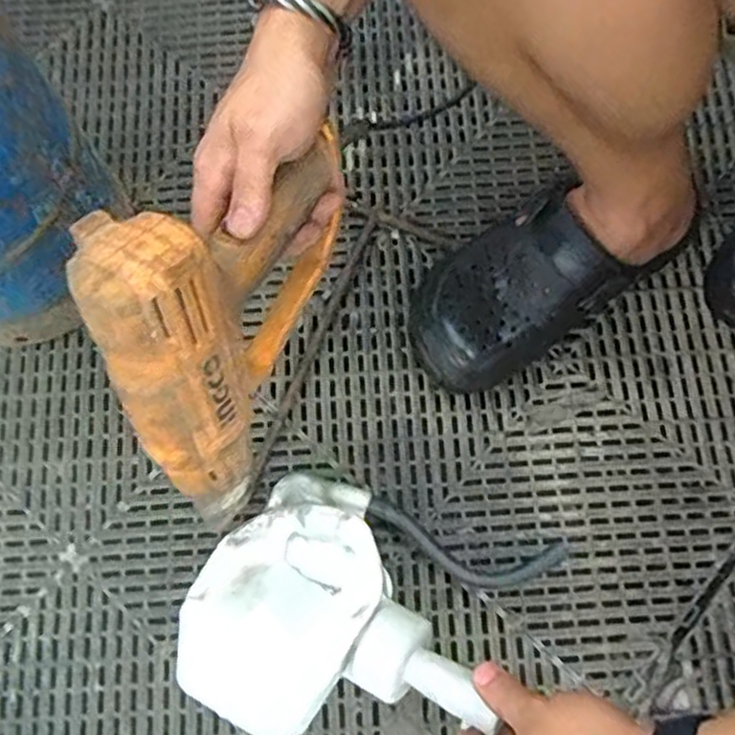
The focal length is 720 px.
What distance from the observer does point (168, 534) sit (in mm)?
606

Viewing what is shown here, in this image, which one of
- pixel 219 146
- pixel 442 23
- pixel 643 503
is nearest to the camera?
pixel 442 23

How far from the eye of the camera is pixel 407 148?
70.5 cm

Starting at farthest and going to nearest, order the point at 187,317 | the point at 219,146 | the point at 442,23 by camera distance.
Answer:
the point at 219,146 → the point at 187,317 → the point at 442,23

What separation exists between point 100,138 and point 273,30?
0.38 metres

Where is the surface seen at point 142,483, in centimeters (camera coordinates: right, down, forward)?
(-19.3, 10.0, 62.0)

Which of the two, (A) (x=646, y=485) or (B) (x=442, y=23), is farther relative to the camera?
(A) (x=646, y=485)

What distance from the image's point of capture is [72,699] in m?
0.57

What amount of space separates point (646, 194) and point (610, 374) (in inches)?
6.78

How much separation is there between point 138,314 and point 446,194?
1.351 feet

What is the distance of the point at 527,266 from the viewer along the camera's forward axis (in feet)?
1.93

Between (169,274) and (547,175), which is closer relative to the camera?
(169,274)

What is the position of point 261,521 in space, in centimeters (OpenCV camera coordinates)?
(-8.2, 11.9, 55.9)

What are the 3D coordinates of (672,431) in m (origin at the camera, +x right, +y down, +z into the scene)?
(0.261, 0.055, 0.619)

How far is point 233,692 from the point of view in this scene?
1.642 feet

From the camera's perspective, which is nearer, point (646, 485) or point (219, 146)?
point (219, 146)

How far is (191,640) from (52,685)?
147 millimetres

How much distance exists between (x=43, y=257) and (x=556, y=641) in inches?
19.49

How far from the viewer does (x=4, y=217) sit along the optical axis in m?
0.49

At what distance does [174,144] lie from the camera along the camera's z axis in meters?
0.71

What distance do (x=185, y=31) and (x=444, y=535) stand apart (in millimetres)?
569

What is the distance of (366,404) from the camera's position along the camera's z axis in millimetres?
634

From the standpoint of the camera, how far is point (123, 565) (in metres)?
0.60
